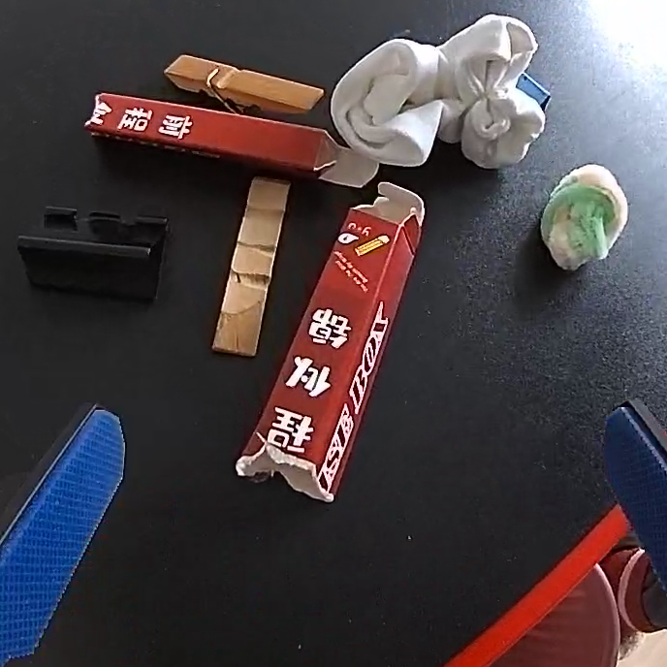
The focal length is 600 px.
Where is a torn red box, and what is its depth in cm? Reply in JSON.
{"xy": [333, 350], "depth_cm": 14.7}
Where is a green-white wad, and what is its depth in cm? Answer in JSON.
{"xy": [585, 214], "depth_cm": 18.1}
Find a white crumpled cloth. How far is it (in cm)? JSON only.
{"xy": [434, 103], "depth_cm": 18.0}
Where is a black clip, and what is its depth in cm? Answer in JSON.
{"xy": [95, 253], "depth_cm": 14.9}
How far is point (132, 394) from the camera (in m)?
0.15
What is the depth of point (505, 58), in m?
0.17
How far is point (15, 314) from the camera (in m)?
0.15
